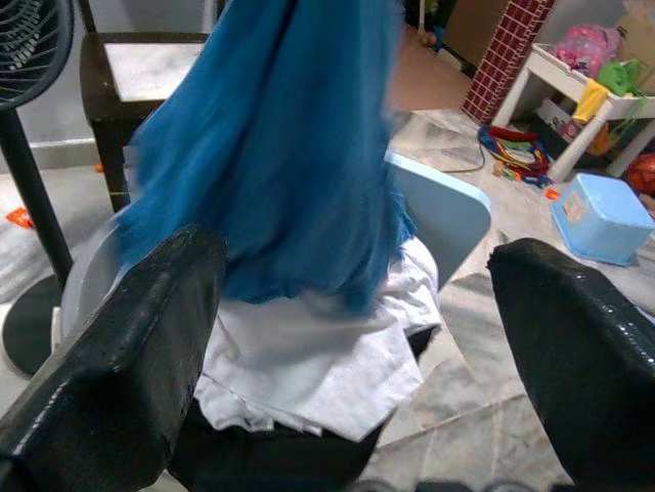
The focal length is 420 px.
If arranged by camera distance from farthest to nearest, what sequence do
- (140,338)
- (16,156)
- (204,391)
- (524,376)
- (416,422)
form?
1. (416,422)
2. (16,156)
3. (204,391)
4. (524,376)
5. (140,338)

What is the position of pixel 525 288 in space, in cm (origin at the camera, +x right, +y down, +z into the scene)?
(4.2, 0.9, 8.8)

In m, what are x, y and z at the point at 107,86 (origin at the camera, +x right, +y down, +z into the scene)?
(-0.459, -0.329, 0.872)

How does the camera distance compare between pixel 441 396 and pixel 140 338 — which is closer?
pixel 140 338

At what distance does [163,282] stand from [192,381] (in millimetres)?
25

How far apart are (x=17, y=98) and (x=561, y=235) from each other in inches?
62.89

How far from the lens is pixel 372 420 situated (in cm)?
30.1

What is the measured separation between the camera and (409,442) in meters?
0.928

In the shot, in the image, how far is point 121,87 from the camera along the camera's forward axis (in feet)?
2.885

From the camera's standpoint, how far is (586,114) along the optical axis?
1.570 m

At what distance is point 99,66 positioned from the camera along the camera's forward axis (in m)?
0.918

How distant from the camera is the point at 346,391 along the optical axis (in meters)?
0.314

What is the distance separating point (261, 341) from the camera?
0.330 metres

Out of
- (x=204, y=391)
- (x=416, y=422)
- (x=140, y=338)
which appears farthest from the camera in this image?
(x=416, y=422)

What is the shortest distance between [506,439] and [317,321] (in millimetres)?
875

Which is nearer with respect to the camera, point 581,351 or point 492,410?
point 581,351

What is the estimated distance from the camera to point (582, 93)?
5.197ft

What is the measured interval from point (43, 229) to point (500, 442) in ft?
3.514

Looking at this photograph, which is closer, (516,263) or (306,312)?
(516,263)

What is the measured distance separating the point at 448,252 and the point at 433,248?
19mm

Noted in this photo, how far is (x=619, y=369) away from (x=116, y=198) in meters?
1.025

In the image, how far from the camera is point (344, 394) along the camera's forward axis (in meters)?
0.312

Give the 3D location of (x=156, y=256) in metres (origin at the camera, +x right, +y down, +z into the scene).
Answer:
(-0.031, 0.002, 0.077)
